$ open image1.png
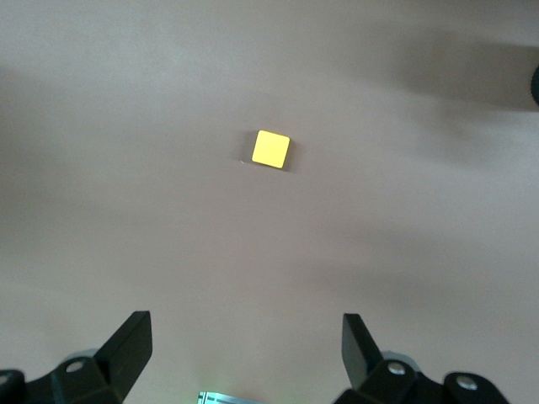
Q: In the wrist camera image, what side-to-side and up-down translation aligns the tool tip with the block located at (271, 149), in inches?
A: right 0.6, then up 4.1
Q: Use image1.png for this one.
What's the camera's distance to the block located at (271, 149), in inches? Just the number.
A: 20.1
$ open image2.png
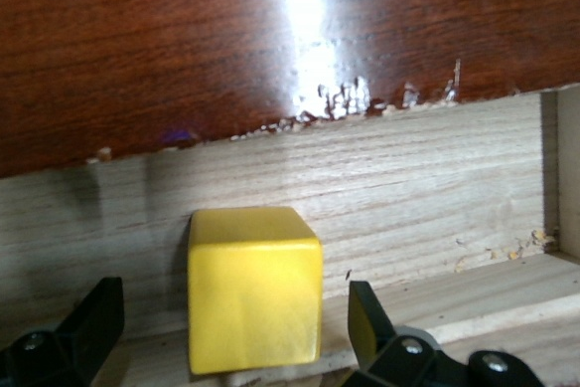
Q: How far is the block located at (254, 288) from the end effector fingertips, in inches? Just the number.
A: 1.0
